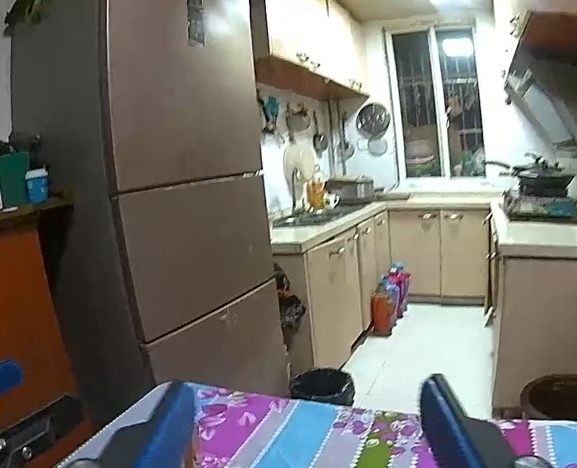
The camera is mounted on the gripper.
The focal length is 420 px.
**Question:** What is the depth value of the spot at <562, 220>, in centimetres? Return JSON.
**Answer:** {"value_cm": 172.7}

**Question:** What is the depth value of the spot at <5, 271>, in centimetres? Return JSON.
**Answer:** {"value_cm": 82.9}

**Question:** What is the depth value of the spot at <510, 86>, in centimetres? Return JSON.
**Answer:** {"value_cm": 256.1}

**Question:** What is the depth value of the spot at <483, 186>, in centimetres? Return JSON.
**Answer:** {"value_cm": 312.5}

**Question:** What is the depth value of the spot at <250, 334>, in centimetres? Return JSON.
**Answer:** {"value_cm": 124.7}

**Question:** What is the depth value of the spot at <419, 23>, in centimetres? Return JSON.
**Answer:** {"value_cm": 308.8}

